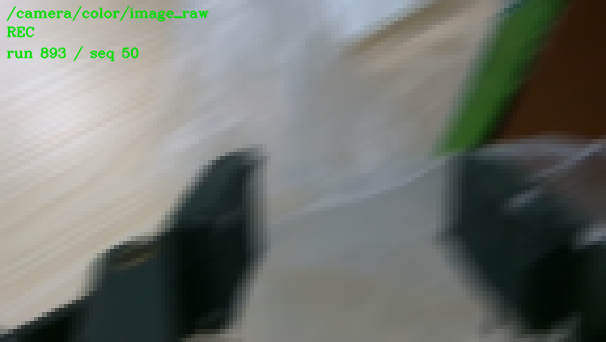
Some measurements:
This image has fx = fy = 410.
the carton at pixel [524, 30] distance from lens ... 130 mm.
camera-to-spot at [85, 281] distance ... 194 mm.
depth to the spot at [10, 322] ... 183 mm.
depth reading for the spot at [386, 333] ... 179 mm.
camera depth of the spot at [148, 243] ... 73 mm.
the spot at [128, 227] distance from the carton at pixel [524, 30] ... 197 mm.
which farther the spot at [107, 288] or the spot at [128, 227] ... The spot at [128, 227].
